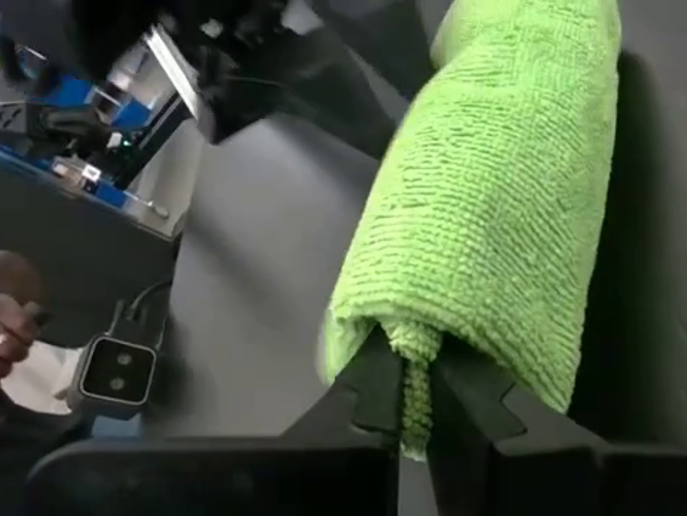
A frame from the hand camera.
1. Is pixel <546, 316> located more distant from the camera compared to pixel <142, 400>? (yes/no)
No
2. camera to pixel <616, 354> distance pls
12.4cm
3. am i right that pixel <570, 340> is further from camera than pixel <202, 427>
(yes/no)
No
